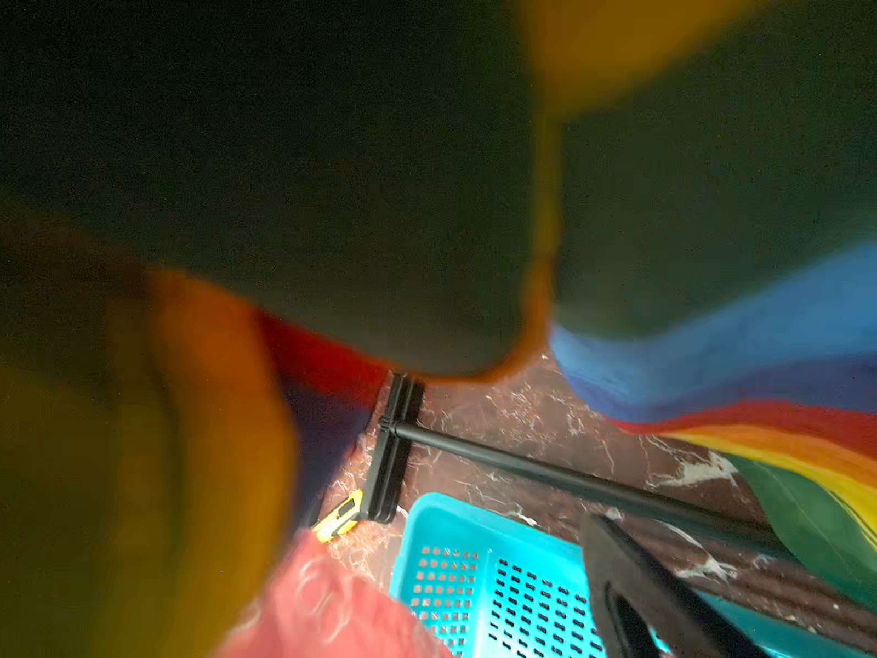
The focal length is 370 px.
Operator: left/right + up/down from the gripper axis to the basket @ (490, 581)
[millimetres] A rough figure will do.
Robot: 98 millimeters right, 313 millimeters down
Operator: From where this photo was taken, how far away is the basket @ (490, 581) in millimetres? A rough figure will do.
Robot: ~389 millimeters
